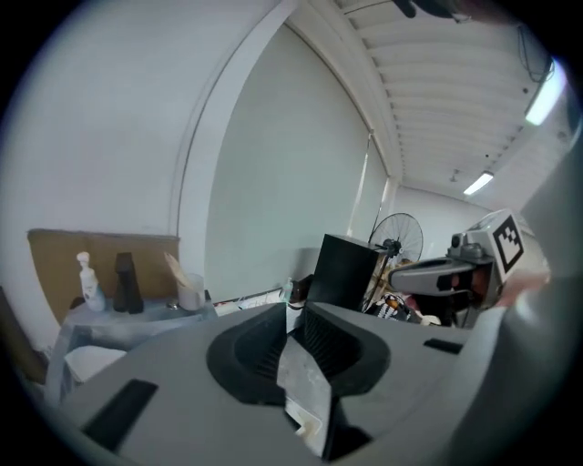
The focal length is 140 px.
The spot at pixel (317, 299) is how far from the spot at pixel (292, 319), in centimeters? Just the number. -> 30.7
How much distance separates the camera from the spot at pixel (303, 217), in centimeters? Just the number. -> 112.4
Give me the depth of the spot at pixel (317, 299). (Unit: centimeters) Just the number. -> 101.8
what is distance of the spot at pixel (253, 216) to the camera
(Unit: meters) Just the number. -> 0.806
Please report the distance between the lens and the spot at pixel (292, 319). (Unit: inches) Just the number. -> 43.0
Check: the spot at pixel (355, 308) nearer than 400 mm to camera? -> no
